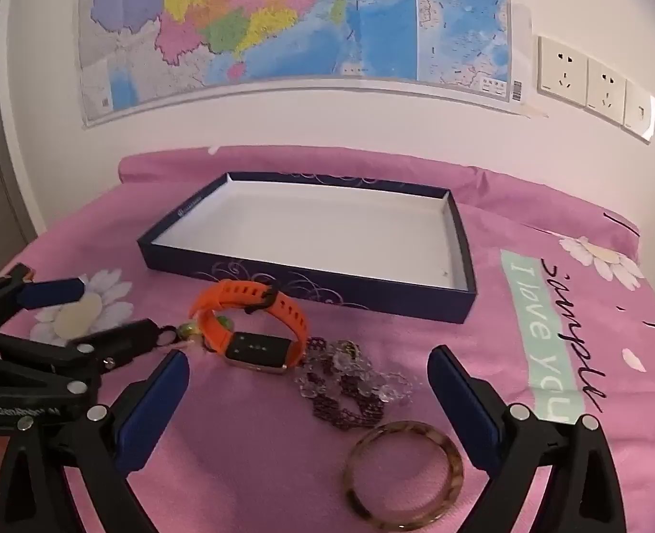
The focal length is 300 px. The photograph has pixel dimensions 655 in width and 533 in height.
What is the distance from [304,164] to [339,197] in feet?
0.37

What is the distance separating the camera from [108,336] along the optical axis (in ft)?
0.34

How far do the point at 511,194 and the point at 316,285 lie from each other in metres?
0.33

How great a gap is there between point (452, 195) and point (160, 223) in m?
0.32

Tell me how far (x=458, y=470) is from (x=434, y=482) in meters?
0.01

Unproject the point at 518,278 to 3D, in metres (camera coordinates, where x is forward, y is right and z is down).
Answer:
(0.242, 0.186, 0.011)

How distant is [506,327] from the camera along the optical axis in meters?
0.20

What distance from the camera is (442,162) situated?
384 mm

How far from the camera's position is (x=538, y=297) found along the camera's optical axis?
22.0 centimetres

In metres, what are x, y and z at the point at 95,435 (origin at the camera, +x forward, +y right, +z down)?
(0.045, -0.056, 0.041)

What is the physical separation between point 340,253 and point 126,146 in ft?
1.96

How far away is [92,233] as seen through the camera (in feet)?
1.06

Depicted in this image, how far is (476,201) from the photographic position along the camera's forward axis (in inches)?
14.86

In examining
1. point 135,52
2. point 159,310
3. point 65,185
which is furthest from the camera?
point 65,185

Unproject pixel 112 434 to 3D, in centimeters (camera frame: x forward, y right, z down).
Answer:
(5.0, -5.4, 4.3)

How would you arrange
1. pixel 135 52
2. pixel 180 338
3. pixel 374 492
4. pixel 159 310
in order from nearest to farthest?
1. pixel 374 492
2. pixel 180 338
3. pixel 159 310
4. pixel 135 52

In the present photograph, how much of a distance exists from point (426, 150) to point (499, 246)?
184 mm

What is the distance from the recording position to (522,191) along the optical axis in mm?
352

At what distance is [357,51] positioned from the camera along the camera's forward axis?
0.33 meters

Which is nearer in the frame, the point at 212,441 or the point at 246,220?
the point at 212,441

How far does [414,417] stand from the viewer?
0.15 metres

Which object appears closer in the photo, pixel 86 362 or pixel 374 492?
pixel 86 362
